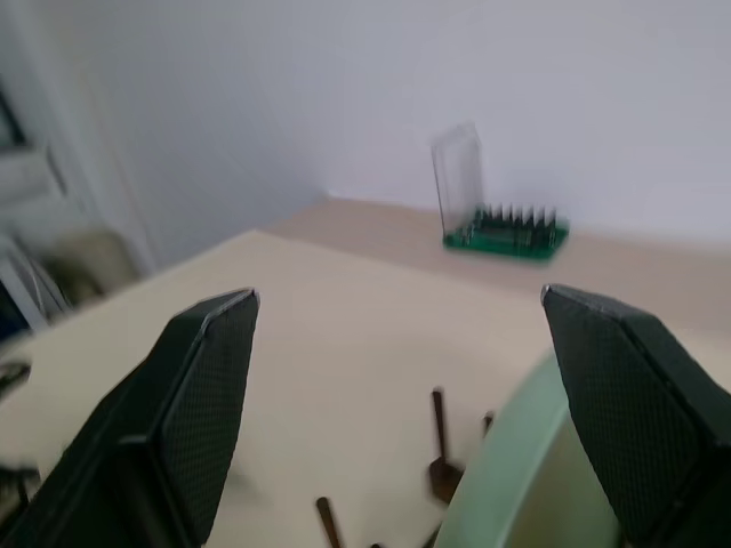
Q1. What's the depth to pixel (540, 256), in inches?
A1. roughly 22 in

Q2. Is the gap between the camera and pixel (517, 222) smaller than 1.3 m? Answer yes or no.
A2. yes

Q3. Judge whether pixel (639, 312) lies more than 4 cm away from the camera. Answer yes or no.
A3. yes

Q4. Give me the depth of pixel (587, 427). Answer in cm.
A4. roughly 8 cm

